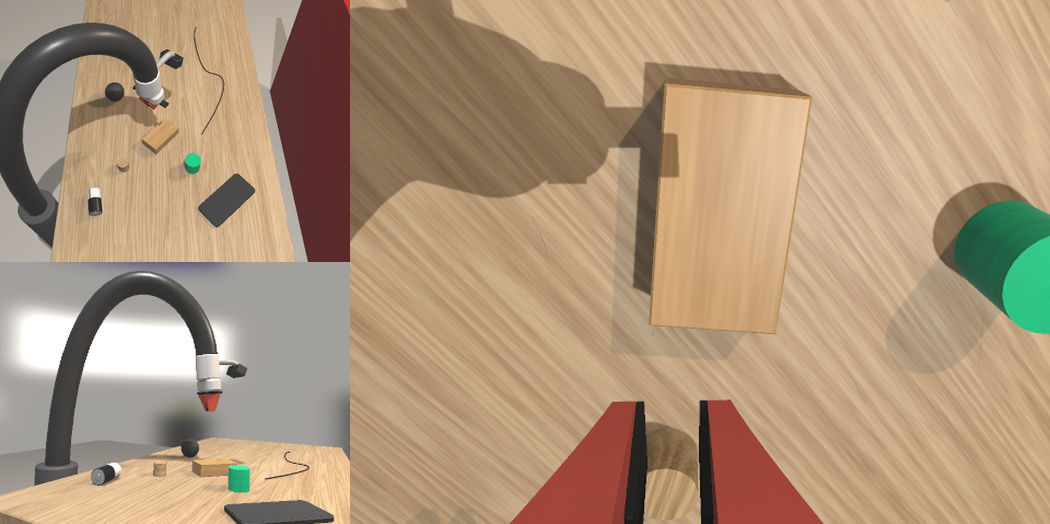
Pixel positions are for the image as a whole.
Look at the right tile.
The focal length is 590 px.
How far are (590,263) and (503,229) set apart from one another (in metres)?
0.039

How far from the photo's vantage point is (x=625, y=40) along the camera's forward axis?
0.221m

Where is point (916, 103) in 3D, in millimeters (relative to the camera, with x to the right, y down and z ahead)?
(85, -62, 232)

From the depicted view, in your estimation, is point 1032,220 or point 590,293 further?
point 590,293

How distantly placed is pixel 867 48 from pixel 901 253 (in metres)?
0.087

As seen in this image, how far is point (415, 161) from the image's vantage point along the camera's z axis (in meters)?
0.237

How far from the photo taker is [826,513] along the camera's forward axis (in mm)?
308

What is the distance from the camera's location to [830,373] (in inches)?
10.88

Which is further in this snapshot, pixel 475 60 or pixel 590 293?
pixel 590 293

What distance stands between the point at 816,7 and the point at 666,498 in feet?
0.707

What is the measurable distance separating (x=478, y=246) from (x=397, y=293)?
44 millimetres

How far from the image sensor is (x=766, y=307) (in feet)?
0.760

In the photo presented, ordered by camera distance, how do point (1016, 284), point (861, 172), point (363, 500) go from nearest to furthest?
1. point (1016, 284)
2. point (861, 172)
3. point (363, 500)

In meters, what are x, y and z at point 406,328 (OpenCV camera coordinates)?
(-0.132, 0.030, 0.264)

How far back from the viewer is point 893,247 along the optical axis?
0.254 metres

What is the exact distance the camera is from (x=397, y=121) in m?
0.231

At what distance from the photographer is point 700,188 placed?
8.41 inches
